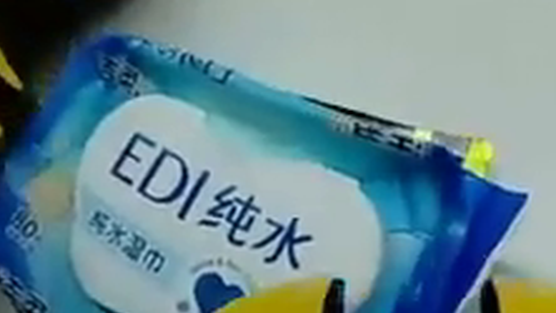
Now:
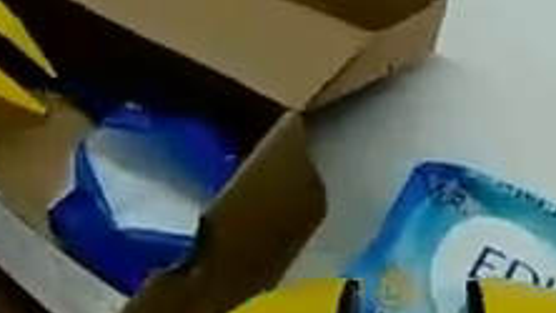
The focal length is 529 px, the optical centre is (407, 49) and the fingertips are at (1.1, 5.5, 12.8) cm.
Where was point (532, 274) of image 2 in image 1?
[181, 166]
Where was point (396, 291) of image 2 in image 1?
[47, 193]
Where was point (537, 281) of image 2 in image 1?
[186, 176]
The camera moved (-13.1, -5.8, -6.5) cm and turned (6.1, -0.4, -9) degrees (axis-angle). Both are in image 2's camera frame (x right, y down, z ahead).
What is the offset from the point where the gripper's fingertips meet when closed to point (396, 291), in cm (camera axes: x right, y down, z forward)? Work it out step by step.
In image 1: (47, 193)
Lens distortion: too large to triangulate
Estimated depth ≈ 21.2 cm
Right of the camera ≈ -0.4 cm
Down from the camera ≈ 10.5 cm
From the fingertips = (right, down, depth) − fingertips = (-0.4, 10.5, 21.2) − (1.1, 5.5, 12.8) = (-1.5, 5.0, 8.4) cm
Is that point where the fingertips would close? no
